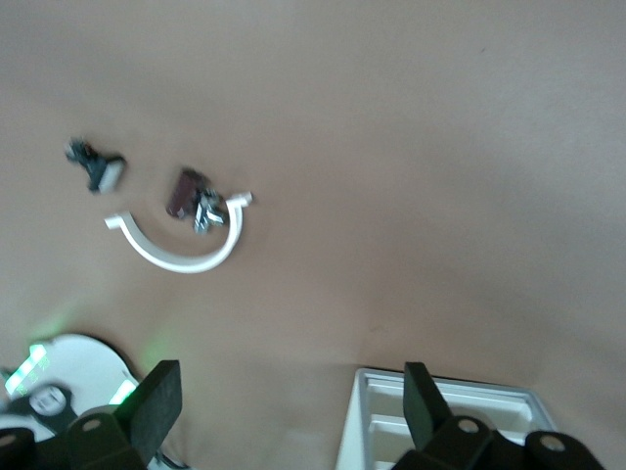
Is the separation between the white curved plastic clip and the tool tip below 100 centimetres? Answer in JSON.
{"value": true}
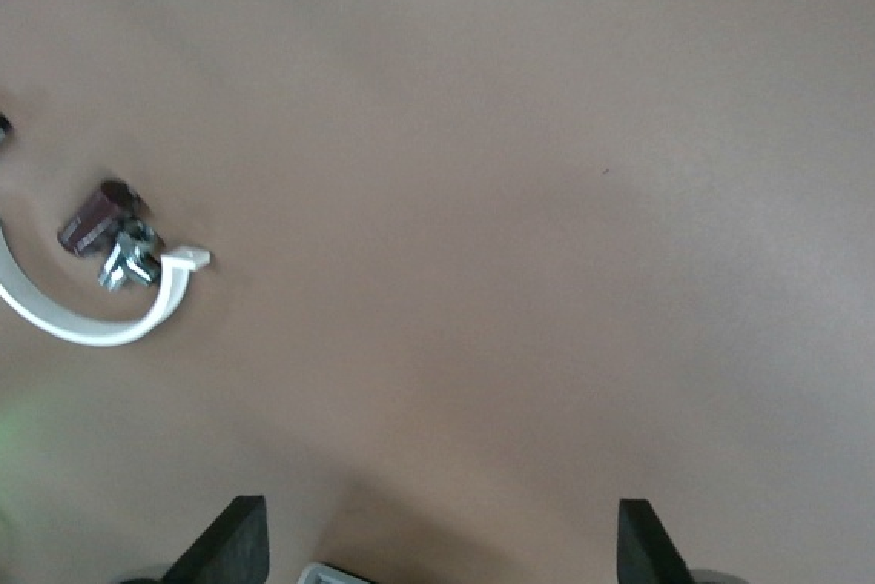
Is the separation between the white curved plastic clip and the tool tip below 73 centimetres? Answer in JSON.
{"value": true}
